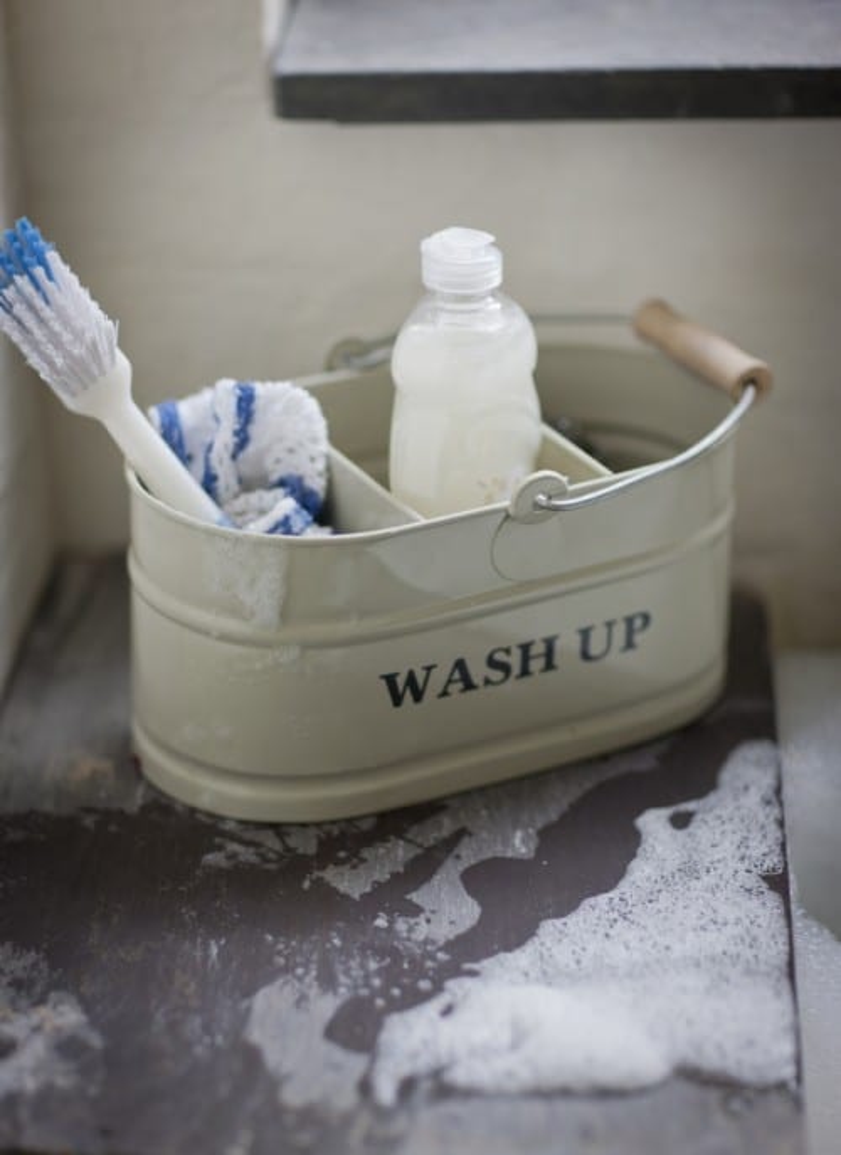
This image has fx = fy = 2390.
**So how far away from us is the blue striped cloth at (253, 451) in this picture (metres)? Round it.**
1.2 metres

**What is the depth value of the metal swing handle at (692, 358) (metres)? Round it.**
1.2 metres

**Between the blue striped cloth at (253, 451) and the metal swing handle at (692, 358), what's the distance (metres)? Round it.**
0.2 metres

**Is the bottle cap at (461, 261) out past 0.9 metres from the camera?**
yep

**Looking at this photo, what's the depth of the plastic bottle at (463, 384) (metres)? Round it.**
1.2 metres

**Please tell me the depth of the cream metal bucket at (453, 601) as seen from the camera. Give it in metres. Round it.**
1.1 metres

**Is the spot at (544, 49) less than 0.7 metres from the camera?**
nope

